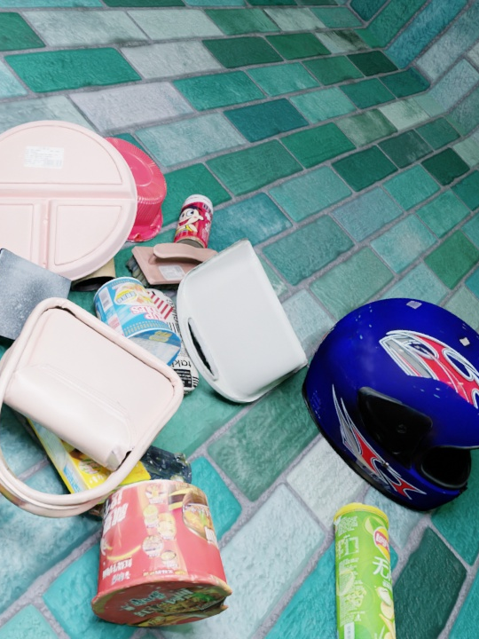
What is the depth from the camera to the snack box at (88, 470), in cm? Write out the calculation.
Edges: (33, 432), (151, 477)
True span across the line of sight ≈ 14.0 cm
Span in pixels = sqrt((151 - 33)^2 + (477 - 432)^2) = 126 px
Focal length ≈ 810 px
Depth = focal length * true span / span in pixels = 810 * 14.0 / 126 = 90.0 cm
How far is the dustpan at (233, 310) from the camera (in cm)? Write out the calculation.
Edges: (202, 263), (266, 393)
True span across the line of sight ≈ 21.1 cm
Span in pixels = sqrt((266 - 202)^2 + (393 - 263)^2) = 145 px
Depth = focal length * true span / span in pixels = 810 * 21.1 / 145 = 117.9 cm
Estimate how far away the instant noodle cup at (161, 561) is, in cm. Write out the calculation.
Edges: (160, 479), (160, 626)
True span across the line of sight ≈ 14.7 cm
Span in pixels = 626 - 479 = 147 px
Depth = focal length * true span / span in pixels = 810 * 14.7 / 147 = 81.0 cm
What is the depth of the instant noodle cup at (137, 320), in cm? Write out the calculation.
Edges: (95, 292), (181, 348)
True span across the line of sight ≈ 13.2 cm
Span in pixels = sqrt((181 - 95)^2 + (348 - 292)^2) = 103 px
Depth = focal length * true span / span in pixels = 810 * 13.2 / 103 = 103.8 cm
